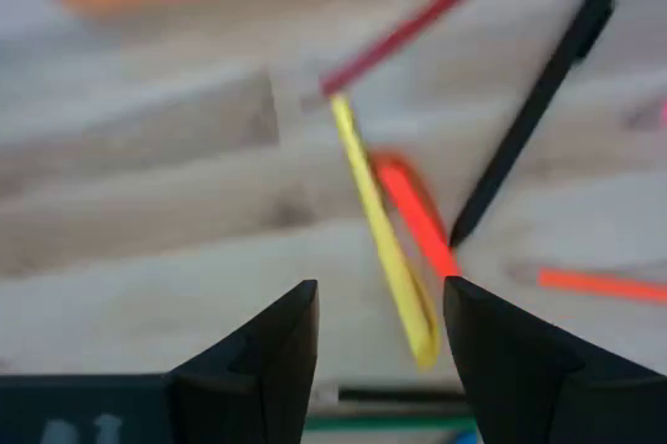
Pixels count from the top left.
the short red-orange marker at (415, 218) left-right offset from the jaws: 2.5 cm to the right
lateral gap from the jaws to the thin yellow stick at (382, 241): 0.9 cm to the right
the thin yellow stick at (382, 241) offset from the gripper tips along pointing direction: 8.6 cm
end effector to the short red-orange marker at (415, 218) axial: 8.9 cm
